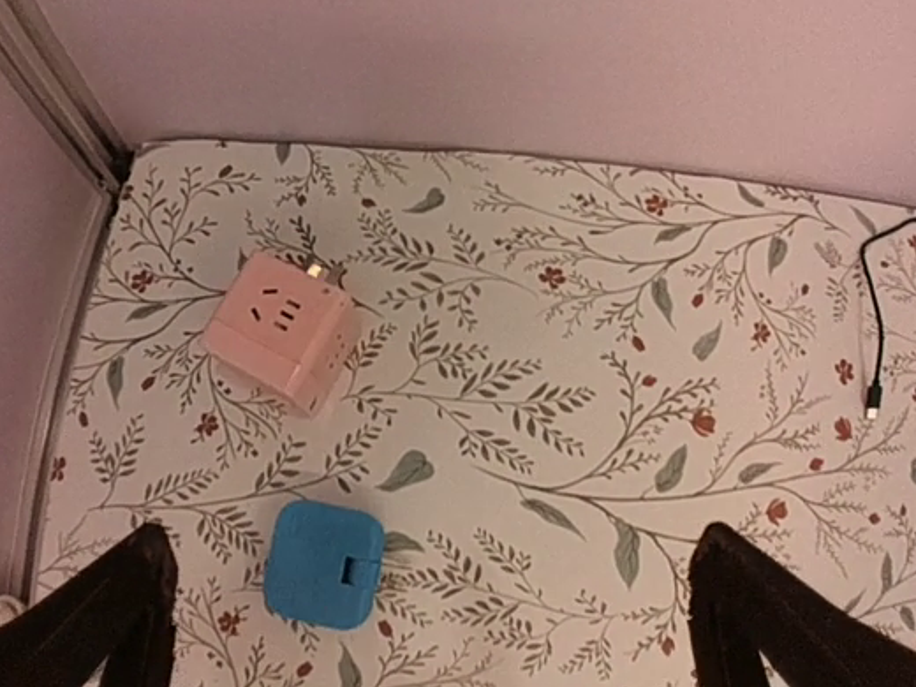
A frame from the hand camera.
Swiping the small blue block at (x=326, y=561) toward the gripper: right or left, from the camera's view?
right
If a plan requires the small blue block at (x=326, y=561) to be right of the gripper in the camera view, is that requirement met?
no
